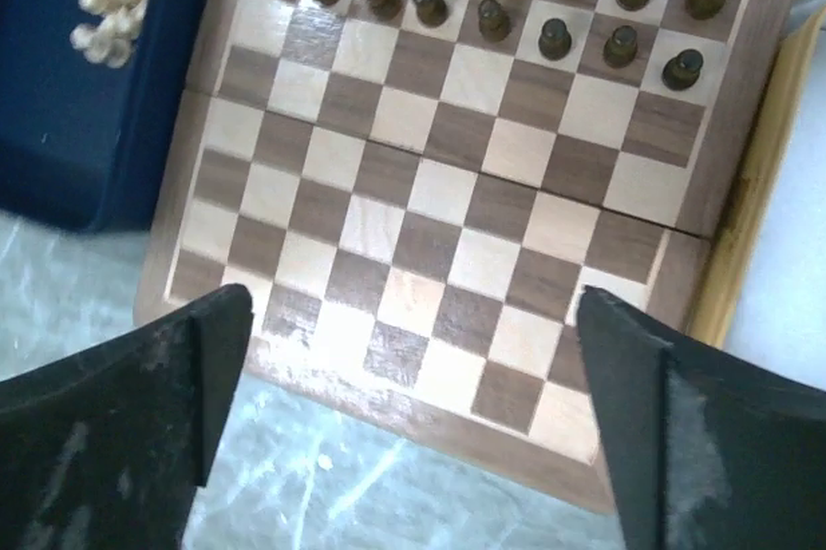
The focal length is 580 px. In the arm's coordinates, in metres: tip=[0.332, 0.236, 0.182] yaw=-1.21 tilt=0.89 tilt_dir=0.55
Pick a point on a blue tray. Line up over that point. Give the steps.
Blue tray: pixel (34, 129)
Going straight down, the gripper lands at: (494, 263)
Offset right in the picture: about -0.308 m
Offset up in the picture: about 0.083 m
Picture right, in the arm's axes = (cos(yaw), sin(yaw)) = (cos(-1.21), sin(-1.21)) = (0.353, -0.936)
Picture up, in the arm's axes = (-sin(yaw), cos(yaw)) = (0.936, 0.353)
Move = offset right * picture right + offset up * picture up = -0.308 * (0.353, -0.936) + 0.083 * (0.936, 0.353) = (-0.031, 0.318) m
Target = tip + move = (0.332, 0.236) + (-0.031, 0.318) = (0.301, 0.554) m
Distance to move = sqrt((-0.031)^2 + 0.318^2) = 0.320 m
Lined up already (within 0.02 m)? 0.320 >= 0.02, so no
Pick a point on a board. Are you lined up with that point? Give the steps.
Board: pixel (423, 175)
Going straight down, the gripper lands at: (494, 263)
Offset right in the picture: about -0.037 m
Offset up in the picture: about 0.044 m
Picture right, in the arm's axes = (cos(yaw), sin(yaw)) = (cos(-1.21), sin(-1.21)) = (0.353, -0.936)
Picture up, in the arm's axes = (-sin(yaw), cos(yaw)) = (0.936, 0.353)
Move = offset right * picture right + offset up * picture up = -0.037 * (0.353, -0.936) + 0.044 * (0.936, 0.353) = (0.028, 0.050) m
Target = tip + move = (0.332, 0.236) + (0.028, 0.050) = (0.360, 0.286) m
Distance to move = sqrt(0.028^2 + 0.050^2) = 0.057 m
Lined up (within 0.02 m)? 0.057 >= 0.02, so no
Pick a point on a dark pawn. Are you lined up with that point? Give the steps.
Dark pawn: pixel (683, 67)
Going straight down, the gripper lands at: (494, 263)
Offset right in the picture: about 0.083 m
Offset up in the picture: about 0.085 m
Picture right, in the arm's axes = (cos(yaw), sin(yaw)) = (cos(-1.21), sin(-1.21)) = (0.353, -0.936)
Picture up, in the arm's axes = (-sin(yaw), cos(yaw)) = (0.936, 0.353)
Move = offset right * picture right + offset up * picture up = 0.083 * (0.353, -0.936) + 0.085 * (0.936, 0.353) = (0.109, -0.048) m
Target = tip + move = (0.332, 0.236) + (0.109, -0.048) = (0.441, 0.188) m
Distance to move = sqrt(0.109^2 + (-0.048)^2) = 0.119 m
Lined up (within 0.02 m)? 0.119 >= 0.02, so no
